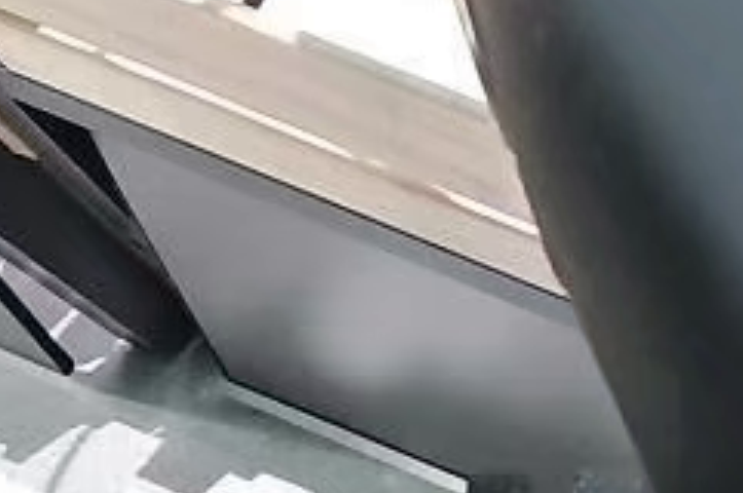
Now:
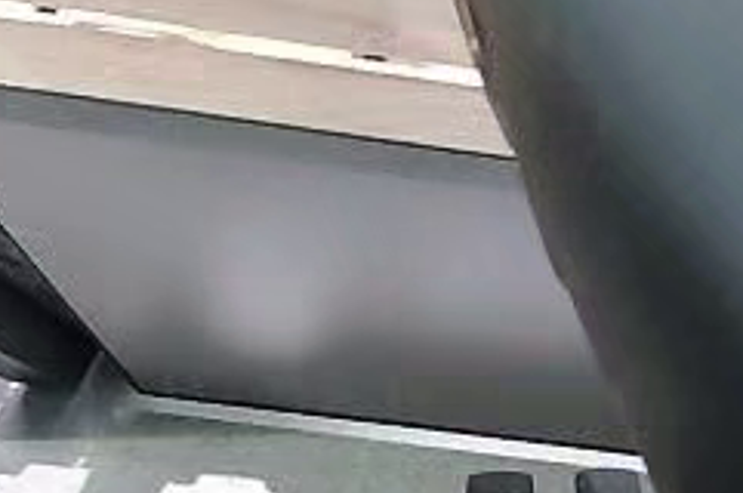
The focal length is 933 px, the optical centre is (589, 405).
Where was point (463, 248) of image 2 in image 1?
[544, 363]
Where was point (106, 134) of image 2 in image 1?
[240, 189]
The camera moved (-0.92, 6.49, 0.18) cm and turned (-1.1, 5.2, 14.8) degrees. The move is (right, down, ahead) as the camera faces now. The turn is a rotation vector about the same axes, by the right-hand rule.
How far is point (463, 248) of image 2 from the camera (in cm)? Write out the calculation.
Match in image 1: (544, 363)
Lens distortion: small
With the camera's turn undone = (544, 363) rotated by (1.1, -5.2, -14.8) degrees = (448, 369)
Disparity in y = 369 - 248 = 121 px
Pixels from centre = 369 - 405 = -36 px
Depth = (focal length · move down - pixels from centre · move ahead) / disparity = (933 · 6.49 - (-36) · 0.18) / 121 = (6055.17 - (-6.48)) / 121 = 6061.65 / 121 = 50.1 cm
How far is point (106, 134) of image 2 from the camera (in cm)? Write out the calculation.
Match in image 1: (240, 189)
Lens distortion: small
With the camera's turn undone = (240, 189) rotated by (1.1, -5.2, -14.8) degrees = (90, 273)
Disparity in y = 273 - 134 = 139 px
Pixels from centre = 273 - 405 = -132 px
Depth = (focal length · move down - pixels from centre · move ahead) / disparity = (933 · 6.49 - (-132) · 0.18) / 139 = (6055.17 - (-23.76)) / 139 = 6078.93 / 139 = 43.7 cm
